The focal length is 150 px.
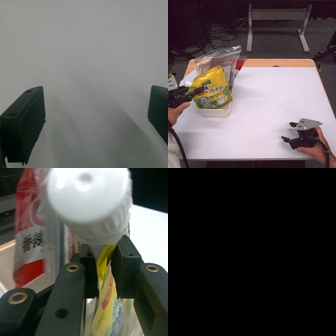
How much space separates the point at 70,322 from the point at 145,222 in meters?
0.57

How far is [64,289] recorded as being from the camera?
0.06 meters

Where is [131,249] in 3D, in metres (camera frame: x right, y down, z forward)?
(0.027, -0.001, 0.086)

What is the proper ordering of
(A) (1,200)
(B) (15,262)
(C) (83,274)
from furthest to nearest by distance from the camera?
(A) (1,200) > (B) (15,262) > (C) (83,274)

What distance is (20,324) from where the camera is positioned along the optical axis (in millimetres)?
52

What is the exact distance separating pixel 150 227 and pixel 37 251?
42.0 centimetres

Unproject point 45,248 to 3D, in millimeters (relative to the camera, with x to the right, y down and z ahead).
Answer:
(-33, -3, 136)

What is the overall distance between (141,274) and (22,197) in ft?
0.53

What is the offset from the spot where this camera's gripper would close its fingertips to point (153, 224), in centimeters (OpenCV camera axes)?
(24.3, -9.7, 43.1)

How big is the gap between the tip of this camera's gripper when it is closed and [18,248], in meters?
0.14

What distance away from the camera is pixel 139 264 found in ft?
0.26

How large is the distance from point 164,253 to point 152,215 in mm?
265

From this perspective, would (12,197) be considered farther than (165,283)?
Yes

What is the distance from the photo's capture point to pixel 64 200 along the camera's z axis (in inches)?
2.55

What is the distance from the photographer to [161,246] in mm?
425

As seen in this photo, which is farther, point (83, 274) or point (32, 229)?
point (32, 229)

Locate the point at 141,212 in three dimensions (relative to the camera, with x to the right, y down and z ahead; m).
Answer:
(0.245, -0.167, 0.626)

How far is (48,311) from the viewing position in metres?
0.05

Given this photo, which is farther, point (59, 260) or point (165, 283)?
point (59, 260)

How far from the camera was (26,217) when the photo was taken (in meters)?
0.20

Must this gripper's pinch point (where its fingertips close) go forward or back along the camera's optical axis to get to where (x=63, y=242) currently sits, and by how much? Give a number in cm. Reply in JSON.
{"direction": "forward", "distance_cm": 2.7}

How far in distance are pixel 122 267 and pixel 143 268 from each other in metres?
0.01

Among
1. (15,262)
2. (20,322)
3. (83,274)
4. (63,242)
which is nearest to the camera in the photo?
(20,322)

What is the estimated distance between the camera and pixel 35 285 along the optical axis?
243 millimetres

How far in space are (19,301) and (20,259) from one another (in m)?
0.18

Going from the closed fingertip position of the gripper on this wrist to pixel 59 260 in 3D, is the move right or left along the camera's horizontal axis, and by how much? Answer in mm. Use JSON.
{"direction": "left", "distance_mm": 33}

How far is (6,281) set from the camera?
0.851 feet
